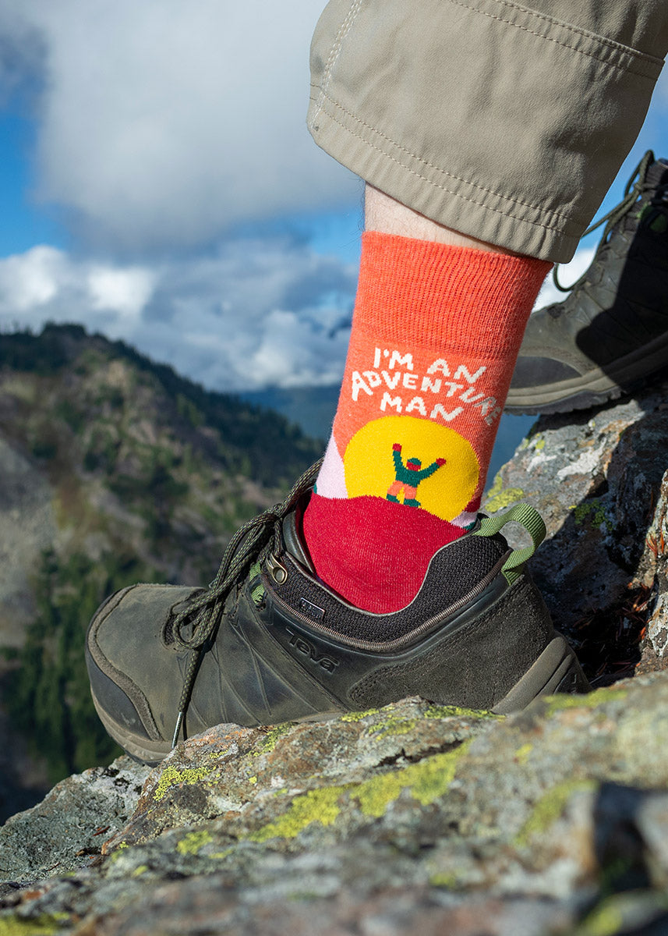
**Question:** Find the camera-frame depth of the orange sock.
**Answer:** Close to 519mm.

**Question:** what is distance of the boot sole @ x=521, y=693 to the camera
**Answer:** Estimated at 515mm.

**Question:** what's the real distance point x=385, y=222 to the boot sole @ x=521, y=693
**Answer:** They're about 282mm apart.

